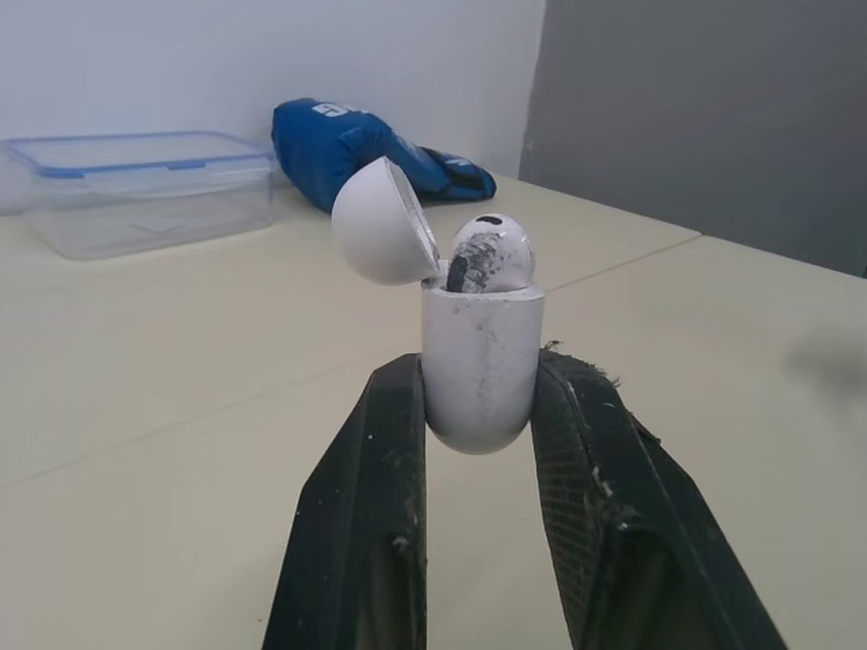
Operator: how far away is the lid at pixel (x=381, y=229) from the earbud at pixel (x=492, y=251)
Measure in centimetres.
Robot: 1.7 centimetres
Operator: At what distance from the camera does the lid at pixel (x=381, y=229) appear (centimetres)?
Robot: 8.2 centimetres or so.
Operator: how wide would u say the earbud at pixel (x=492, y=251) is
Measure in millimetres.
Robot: Looks like 12 millimetres.
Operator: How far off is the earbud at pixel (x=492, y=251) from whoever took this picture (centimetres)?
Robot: Maybe 8.2 centimetres.
